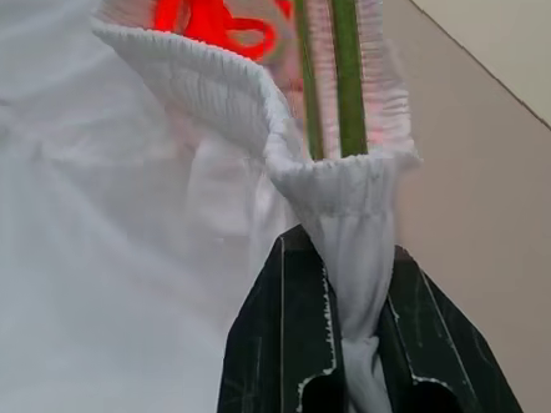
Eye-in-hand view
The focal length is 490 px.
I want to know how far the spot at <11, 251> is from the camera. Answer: 21.3 centimetres from the camera.
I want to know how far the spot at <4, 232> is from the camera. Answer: 21.7 centimetres from the camera.
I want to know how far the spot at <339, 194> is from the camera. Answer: 6.5 centimetres from the camera.
